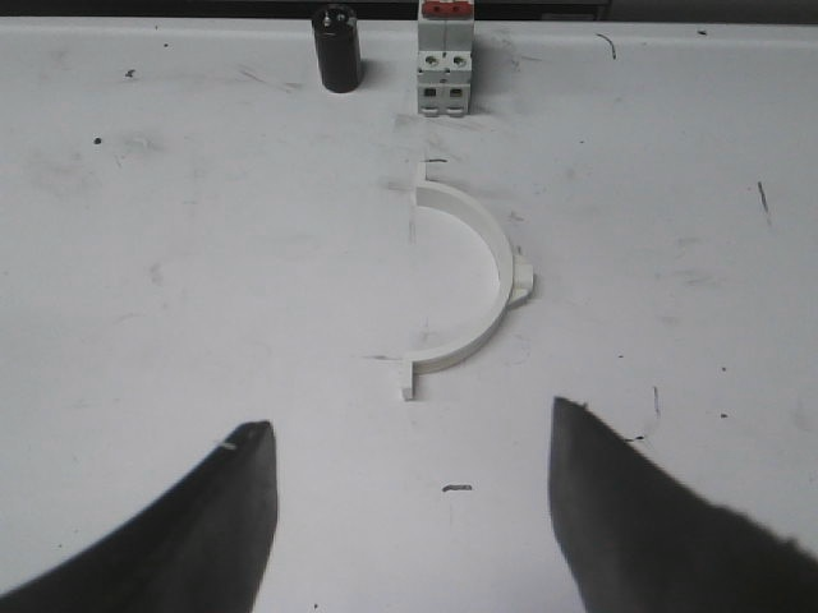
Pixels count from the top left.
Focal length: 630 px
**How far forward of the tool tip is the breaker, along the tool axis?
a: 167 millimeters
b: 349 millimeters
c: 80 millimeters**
b

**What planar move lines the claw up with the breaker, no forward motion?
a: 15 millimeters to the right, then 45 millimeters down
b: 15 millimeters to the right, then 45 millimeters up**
b

